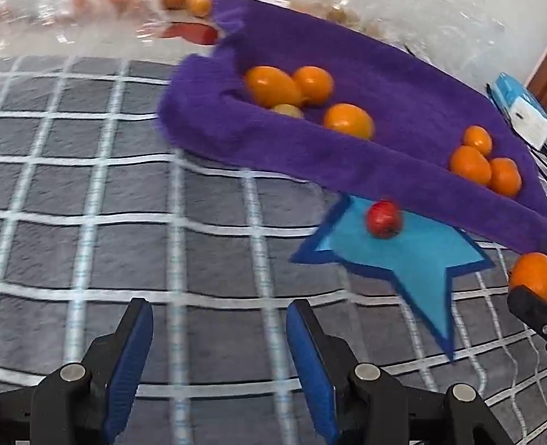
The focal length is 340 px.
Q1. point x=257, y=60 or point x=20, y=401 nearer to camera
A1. point x=20, y=401

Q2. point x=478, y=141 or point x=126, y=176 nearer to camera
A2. point x=126, y=176

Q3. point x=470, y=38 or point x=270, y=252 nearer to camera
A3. point x=270, y=252

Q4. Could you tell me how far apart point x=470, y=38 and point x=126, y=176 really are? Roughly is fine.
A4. 50 centimetres

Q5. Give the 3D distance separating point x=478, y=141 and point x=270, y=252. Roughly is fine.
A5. 26 centimetres

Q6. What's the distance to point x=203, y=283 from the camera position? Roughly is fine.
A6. 15 centimetres

